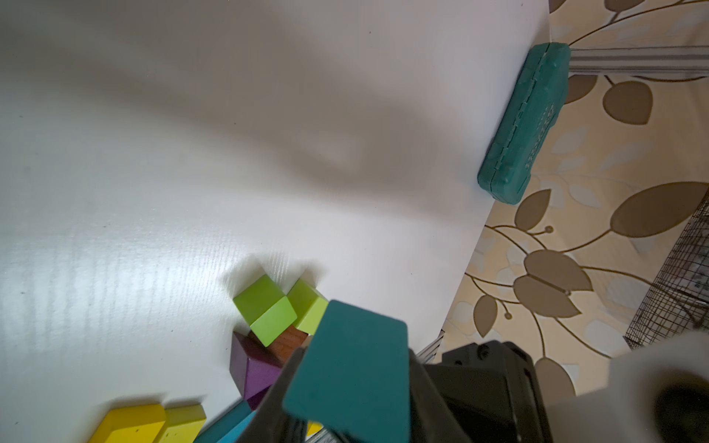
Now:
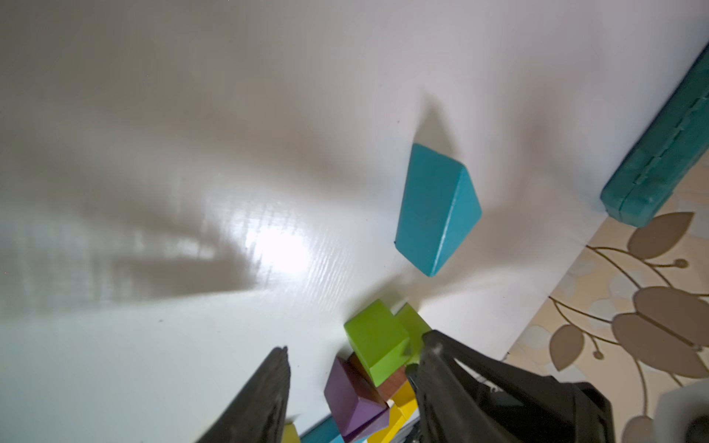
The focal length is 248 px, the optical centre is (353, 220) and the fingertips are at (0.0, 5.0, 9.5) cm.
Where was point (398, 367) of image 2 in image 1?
[286, 328]
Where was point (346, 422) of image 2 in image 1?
[245, 386]
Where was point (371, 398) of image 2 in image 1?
[268, 361]
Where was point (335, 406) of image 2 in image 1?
[237, 378]
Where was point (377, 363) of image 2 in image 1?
[257, 320]
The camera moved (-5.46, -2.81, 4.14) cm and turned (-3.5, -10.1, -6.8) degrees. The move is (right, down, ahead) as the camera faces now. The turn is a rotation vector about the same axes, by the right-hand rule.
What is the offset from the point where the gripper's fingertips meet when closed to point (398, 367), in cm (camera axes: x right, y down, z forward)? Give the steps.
In image 1: (286, 328)
Lens distortion: small
With the camera's turn undone = (286, 328) rotated by (3.5, 10.1, 6.8) degrees = (322, 301)
Parallax in x = 322 − 398 = -76 px
Pixels from centre = 322 − 353 = -31 px
Depth = (focal length × move right − pixels from centre × move ahead) ÷ parallax = (248 × (-5.46) − (-31) × 4.14) ÷ (-76) = (-1354.08 − (-128.34)) ÷ (-76) = -1225.74 ÷ (-76) = 16.1 cm
Right of the camera ≈ 2.9 cm
Down from the camera ≈ 9.0 cm
From the fingertips = (right, down, depth) − fingertips = (2.9, 9.0, 16.1) − (0.0, 5.0, 9.5) = (2.9, 4.0, 6.6) cm
Between the fingers? no
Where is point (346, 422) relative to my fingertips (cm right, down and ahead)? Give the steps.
In image 1: (245, 386)
Lens distortion: small
With the camera's turn undone = (245, 386) rotated by (3.5, 10.1, 6.8) degrees = (281, 346)
Parallax in y = 346 − 422 = -76 px
Pixels from centre = 346 − 220 = 126 px
Depth = (focal length × move down − pixels from centre × move ahead) ÷ parallax = (248 × (-2.81) − 126 × 4.14) ÷ (-76) = (-696.88 − 521.64) ÷ (-76) = -1218.52 ÷ (-76) = 16.0 cm
Right of the camera ≈ -0.4 cm
Down from the camera ≈ 12.2 cm
From the fingertips = (right, down, depth) − fingertips = (-0.4, 12.2, 16.0) − (0.0, 5.0, 9.5) = (-0.4, 7.2, 6.5) cm
Between the fingers? no
